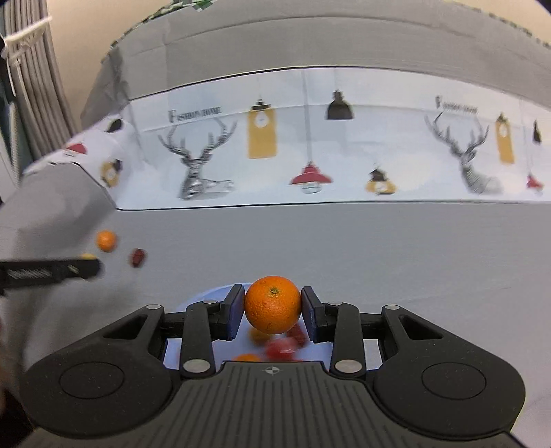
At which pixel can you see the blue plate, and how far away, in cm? (x=210, y=293), 30.5 centimeters
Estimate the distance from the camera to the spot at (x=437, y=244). ~34.5 centimeters
